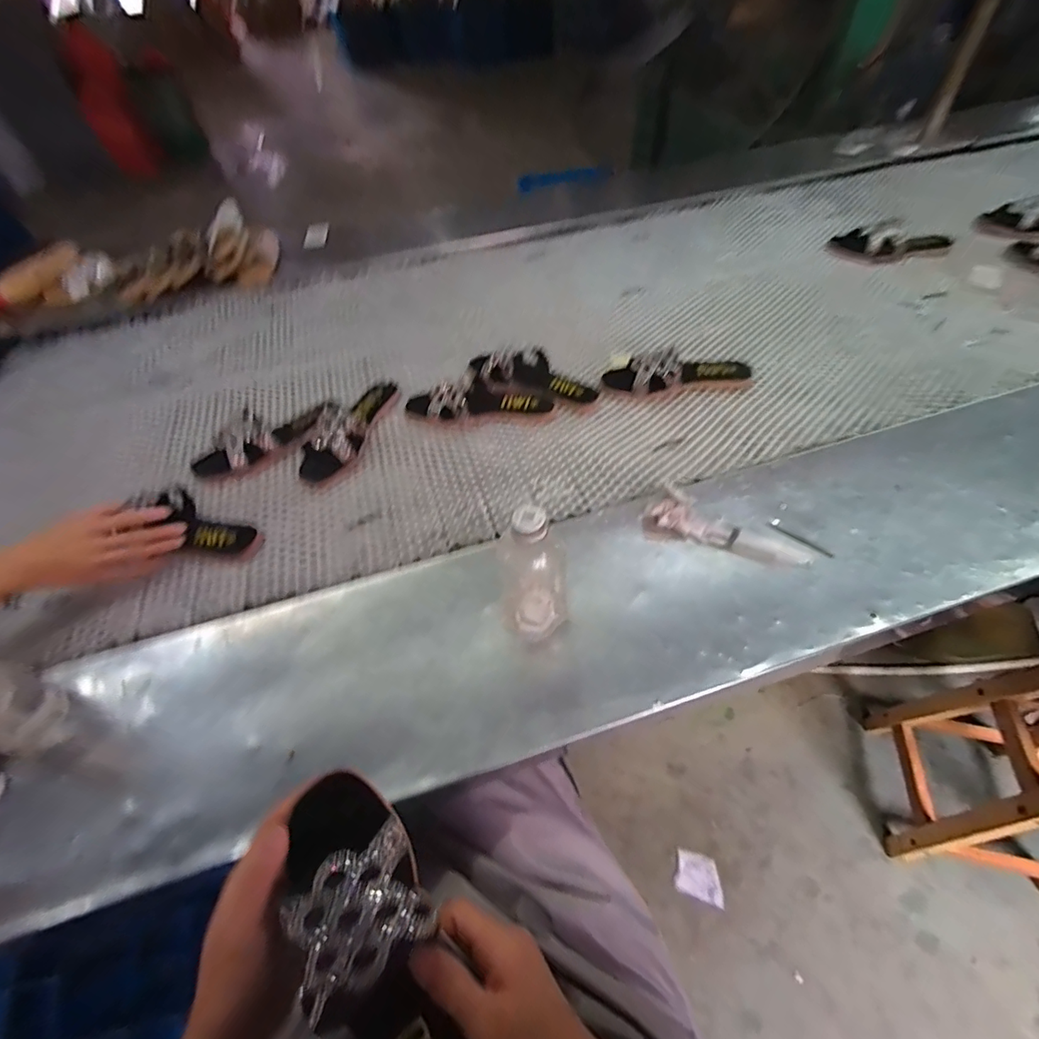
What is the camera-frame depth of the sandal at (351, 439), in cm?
77.8
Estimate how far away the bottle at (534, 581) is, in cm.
48.2
